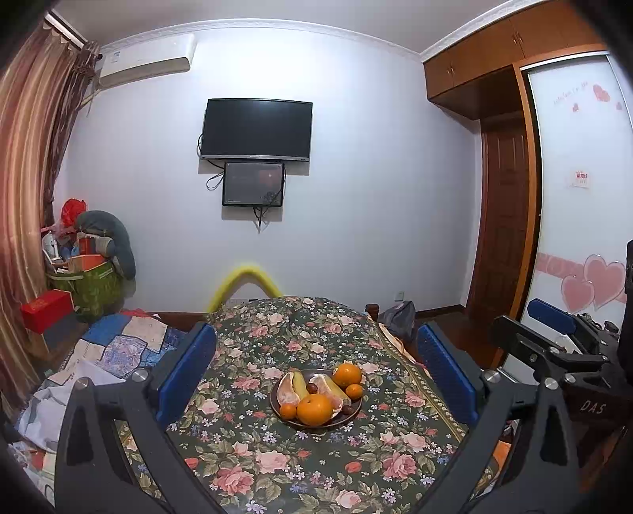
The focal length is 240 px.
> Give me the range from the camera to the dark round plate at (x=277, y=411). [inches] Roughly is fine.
16 inches
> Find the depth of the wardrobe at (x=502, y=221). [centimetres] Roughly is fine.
174 centimetres
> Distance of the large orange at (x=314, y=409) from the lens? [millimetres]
368 millimetres
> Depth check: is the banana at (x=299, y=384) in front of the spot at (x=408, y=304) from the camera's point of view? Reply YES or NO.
YES
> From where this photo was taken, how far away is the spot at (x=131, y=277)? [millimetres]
1380 millimetres
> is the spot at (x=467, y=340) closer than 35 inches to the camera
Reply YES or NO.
NO
